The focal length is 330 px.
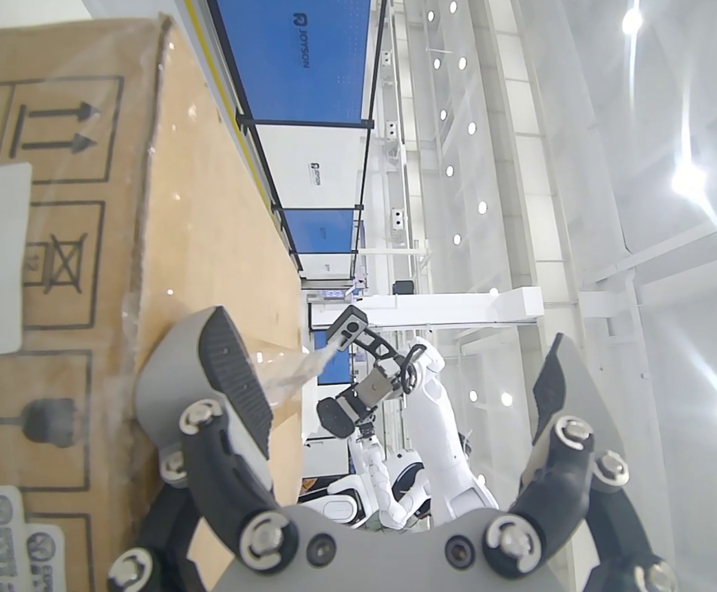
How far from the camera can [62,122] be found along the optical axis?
3.51 inches

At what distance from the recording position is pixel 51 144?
0.09 metres

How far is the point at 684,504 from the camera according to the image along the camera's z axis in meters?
2.49

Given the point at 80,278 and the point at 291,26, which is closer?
the point at 80,278

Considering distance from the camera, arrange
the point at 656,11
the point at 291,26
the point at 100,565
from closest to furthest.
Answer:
1. the point at 100,565
2. the point at 291,26
3. the point at 656,11

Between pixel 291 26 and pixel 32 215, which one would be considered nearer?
pixel 32 215

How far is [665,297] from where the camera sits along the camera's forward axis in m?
2.89

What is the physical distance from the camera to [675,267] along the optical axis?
2795 mm

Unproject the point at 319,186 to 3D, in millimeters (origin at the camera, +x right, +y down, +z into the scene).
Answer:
(-402, -1153, 3581)

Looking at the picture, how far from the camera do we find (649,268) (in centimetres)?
305.5

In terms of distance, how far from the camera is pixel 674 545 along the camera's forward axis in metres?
2.50

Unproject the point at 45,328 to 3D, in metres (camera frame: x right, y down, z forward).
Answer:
(-0.075, 0.008, 0.081)

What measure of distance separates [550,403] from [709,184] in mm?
3956

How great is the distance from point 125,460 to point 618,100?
192.18 inches

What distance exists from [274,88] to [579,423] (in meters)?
2.99

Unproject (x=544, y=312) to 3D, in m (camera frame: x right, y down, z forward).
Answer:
(2.443, 0.206, 4.121)

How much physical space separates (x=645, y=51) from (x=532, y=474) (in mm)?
4806

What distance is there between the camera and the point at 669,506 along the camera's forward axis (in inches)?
101.85

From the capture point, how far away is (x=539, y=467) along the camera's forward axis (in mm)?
72

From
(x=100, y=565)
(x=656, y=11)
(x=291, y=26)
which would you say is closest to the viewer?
(x=100, y=565)

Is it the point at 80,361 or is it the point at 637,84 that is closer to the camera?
the point at 80,361

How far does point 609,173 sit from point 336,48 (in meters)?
3.27

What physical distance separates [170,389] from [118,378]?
0.01 meters
